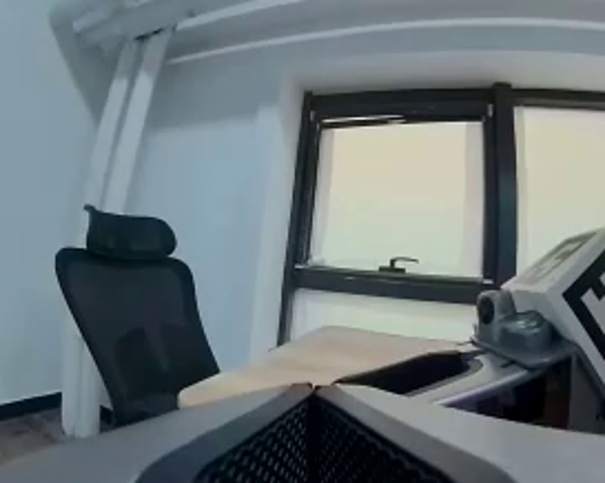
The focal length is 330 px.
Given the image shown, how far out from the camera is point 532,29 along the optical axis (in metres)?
0.987

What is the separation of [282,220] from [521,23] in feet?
4.208

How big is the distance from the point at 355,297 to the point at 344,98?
945 mm

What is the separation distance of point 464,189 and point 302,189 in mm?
726

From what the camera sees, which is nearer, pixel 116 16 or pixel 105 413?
pixel 116 16

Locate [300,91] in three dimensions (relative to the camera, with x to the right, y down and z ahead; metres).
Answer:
(-0.014, -0.720, 1.522)

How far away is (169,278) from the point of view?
111.0 centimetres

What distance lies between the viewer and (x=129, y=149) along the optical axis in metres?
1.361

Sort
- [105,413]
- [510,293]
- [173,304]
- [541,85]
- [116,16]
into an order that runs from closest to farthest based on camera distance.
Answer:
[510,293] < [173,304] < [541,85] < [116,16] < [105,413]

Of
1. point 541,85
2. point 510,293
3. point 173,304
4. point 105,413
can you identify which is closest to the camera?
point 510,293

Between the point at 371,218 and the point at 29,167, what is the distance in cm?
164.3

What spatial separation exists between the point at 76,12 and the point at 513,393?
2.002m

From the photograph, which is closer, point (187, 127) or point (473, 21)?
point (473, 21)

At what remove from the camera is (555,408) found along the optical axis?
136 millimetres

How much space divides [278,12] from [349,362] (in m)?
1.415

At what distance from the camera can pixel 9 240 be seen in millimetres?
1289

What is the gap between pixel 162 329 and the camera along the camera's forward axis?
960mm

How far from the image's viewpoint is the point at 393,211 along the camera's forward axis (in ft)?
4.770

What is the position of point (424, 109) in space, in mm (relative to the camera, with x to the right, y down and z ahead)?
(545, -591, 1382)

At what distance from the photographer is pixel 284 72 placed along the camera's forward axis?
1.357 m

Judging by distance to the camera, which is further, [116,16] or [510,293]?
[116,16]

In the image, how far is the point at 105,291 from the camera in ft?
2.740

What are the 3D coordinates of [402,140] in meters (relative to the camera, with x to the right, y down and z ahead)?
(0.458, -0.464, 1.462)
